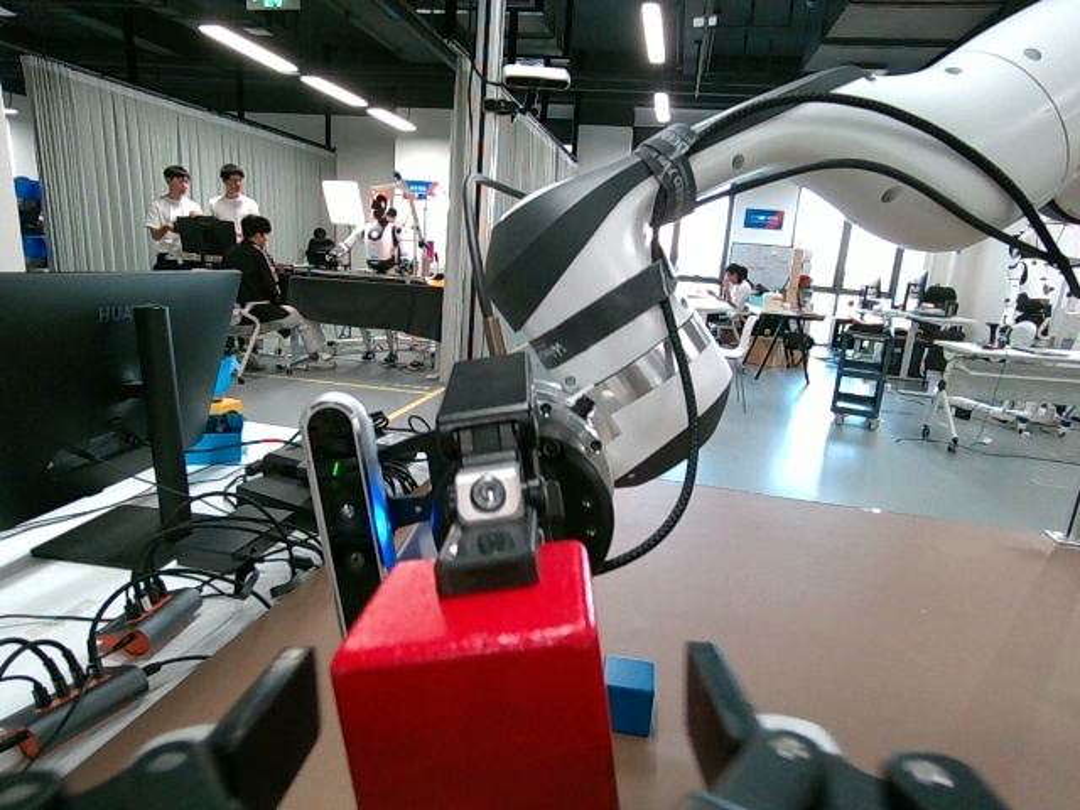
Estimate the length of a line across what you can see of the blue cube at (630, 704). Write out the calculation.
Actual span ~ 7.2 cm
Endpoints: (630, 657), (630, 734)
Apparent span = 734 - 657 = 77 px
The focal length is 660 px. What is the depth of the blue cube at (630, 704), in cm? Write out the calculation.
Distance = focal length * actual span / apparent span = 660 * 7.2 / 77 = 61.7 cm
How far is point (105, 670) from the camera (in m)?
0.64
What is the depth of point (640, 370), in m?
0.40
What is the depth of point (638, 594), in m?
0.92
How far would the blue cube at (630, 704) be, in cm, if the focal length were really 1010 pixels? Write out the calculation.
Distance = focal length * actual span / apparent span = 1010 * 7.2 / 77 = 94.4 cm
